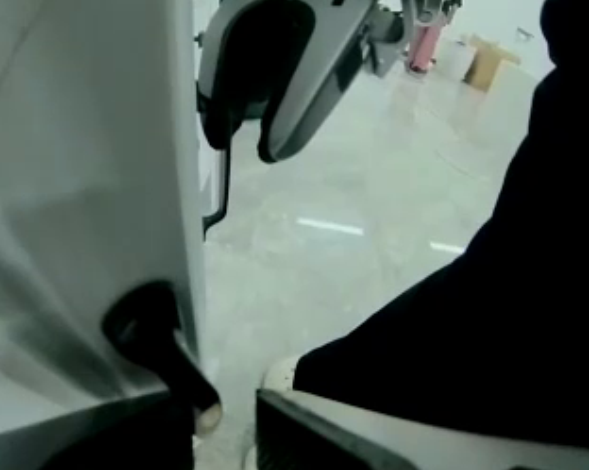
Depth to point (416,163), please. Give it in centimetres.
147.6 cm

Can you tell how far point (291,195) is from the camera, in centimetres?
106.3 cm

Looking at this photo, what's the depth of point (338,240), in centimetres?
95.1 cm

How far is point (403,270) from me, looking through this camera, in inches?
36.8 in

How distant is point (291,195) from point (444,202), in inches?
29.3 in

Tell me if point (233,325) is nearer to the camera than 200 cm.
yes

